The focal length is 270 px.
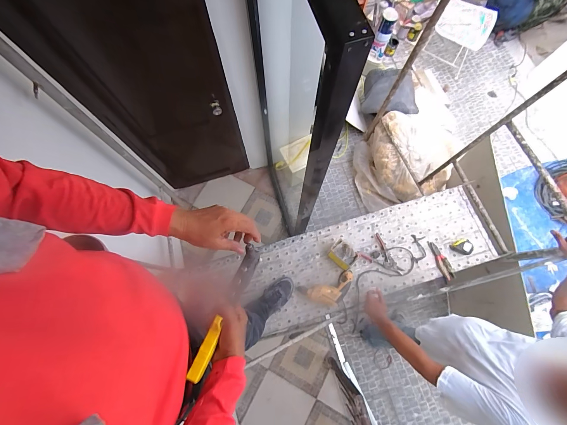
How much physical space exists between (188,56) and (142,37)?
0.258 m

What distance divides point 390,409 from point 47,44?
3.074 metres

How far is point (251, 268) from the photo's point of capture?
55.6cm

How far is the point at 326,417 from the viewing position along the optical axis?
2.109 meters

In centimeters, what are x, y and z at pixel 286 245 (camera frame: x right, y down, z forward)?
(1.6, 18.1, 148.8)

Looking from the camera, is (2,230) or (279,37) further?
(279,37)

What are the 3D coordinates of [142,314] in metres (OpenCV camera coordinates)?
(-0.170, 0.123, 0.327)

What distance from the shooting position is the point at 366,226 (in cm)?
153.0

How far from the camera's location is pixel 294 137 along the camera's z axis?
7.407 ft

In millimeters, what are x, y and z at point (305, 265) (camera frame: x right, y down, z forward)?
(119, 284, 1457)

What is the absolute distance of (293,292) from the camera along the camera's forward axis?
138.8cm

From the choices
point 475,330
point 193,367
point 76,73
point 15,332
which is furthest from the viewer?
point 76,73

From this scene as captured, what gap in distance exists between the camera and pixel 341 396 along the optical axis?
2.167m

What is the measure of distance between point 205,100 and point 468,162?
1934 millimetres

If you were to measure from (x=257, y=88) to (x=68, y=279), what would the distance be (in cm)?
173.8

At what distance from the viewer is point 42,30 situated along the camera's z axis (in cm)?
109.9

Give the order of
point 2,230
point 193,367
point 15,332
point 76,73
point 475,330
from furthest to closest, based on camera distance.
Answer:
point 76,73 → point 475,330 → point 193,367 → point 2,230 → point 15,332

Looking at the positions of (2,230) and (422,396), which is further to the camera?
(422,396)

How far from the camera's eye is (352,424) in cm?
207.0

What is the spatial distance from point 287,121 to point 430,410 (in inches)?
100.70

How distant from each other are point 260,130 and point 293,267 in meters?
1.162

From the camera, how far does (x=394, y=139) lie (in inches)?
89.79

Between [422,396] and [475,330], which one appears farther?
[422,396]
